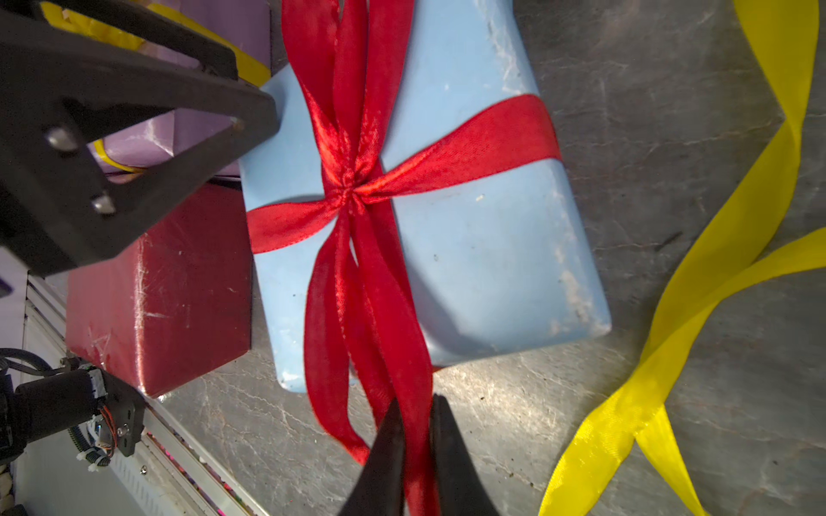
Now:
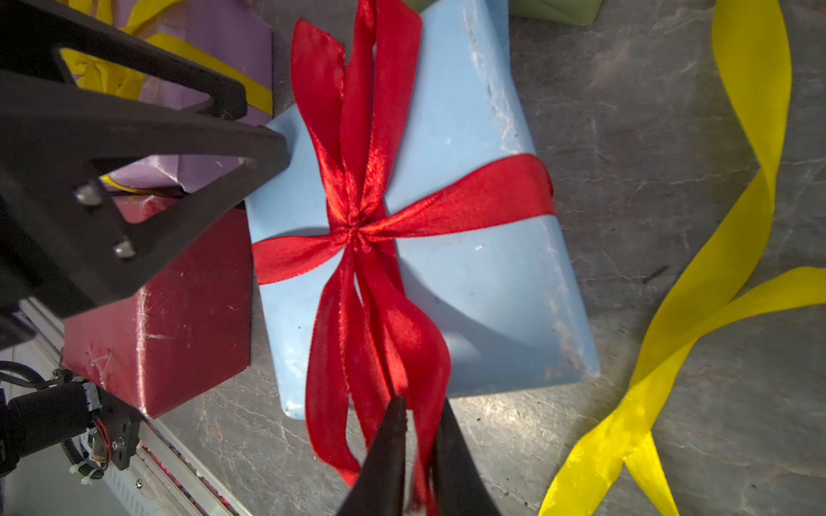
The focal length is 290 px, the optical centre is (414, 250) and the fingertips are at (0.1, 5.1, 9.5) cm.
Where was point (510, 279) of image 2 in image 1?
[513, 229]
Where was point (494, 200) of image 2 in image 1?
[495, 146]
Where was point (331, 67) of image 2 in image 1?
[325, 21]
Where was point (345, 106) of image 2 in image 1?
[338, 59]
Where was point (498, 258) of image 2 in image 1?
[500, 208]
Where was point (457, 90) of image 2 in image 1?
[456, 30]
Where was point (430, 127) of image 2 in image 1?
[428, 74]
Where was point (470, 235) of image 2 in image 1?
[470, 186]
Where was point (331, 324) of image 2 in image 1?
[328, 293]
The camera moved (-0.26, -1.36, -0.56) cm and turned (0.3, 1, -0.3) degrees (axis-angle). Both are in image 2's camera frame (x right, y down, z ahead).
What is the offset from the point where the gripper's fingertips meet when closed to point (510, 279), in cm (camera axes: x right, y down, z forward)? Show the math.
In image 1: (513, 229)
Lens distortion: small, but non-square pixels can throw off triangulation
Depth by eye: about 8.7 cm
Right of the camera = (x - centre x) * depth / focal length = (510 - 414) * 8.7 / 290 = 2.9 cm
Down from the camera = (y - centre y) * depth / focal length = (279 - 250) * 8.7 / 290 = 0.9 cm
Offset = (right, down, depth) - fingertips = (2.9, 0.9, 8.7) - (0.1, 5.1, 9.5) = (2.8, -4.2, -0.8) cm
If I closed now, would that point be between the fingertips? no
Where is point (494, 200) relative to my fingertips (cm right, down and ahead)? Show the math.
In image 1: (495, 146)
Lens distortion: small
With the camera's turn undone = (495, 146) rotated by (-0.3, -1, 0.3) degrees = (490, 149)
Disparity in y = 149 - 200 = -51 px
Pixels from centre = 149 - 250 = -101 px
Depth = (focal length * move down - pixels from centre * move ahead) / disparity = (290 * (-1.36) - (-101) * (-0.56)) / (-51) = (-394.4 - 56.56) / (-51) = -450.96 / (-51) = 8.8 cm
Right of the camera = (x - centre x) * depth / focal length = (494 - 414) * 8.8 / 290 = 2.4 cm
Down from the camera = (y - centre y) * depth / focal length = (200 - 250) * 8.8 / 290 = -1.5 cm
Offset = (right, down, depth) - fingertips = (2.4, -1.5, 8.8) - (0.1, 5.1, 9.5) = (2.3, -6.6, -0.7) cm
If I closed now, would that point be between the fingertips? no
